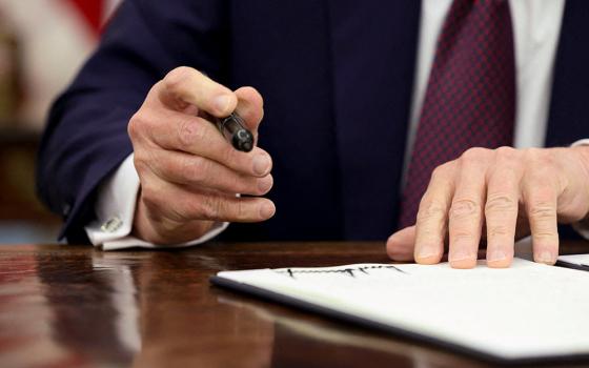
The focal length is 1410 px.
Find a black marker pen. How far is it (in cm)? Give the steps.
Location: (236, 133)
Opposite edges: (223, 118), (250, 149)
Apparent size = √((250 - 223)² + (149 - 118)²) = 41 px
Actual size ≈ 2.7 cm
Depth = focal length · actual size / apparent size = 1410 · 2.7 / 41 = 92.9 cm
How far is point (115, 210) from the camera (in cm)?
110.4
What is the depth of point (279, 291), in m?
0.770
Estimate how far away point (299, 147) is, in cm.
133.4
